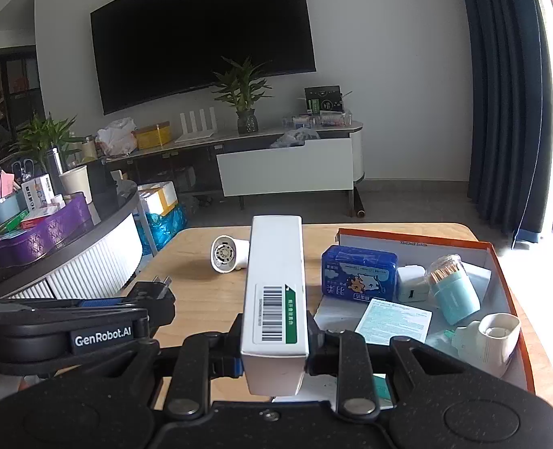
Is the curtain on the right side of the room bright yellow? No, the curtain on the right is dark blue.
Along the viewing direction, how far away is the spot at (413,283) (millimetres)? 320
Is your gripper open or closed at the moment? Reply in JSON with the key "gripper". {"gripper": "closed"}
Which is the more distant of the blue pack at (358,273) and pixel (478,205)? pixel (478,205)
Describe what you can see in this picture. A black gripper holds a white box with a barcode over a wooden table that has a tray of small items on it, with a TV, a console and plants in the room behind.
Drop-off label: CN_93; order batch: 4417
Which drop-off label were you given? The drop-off label is CN_93.
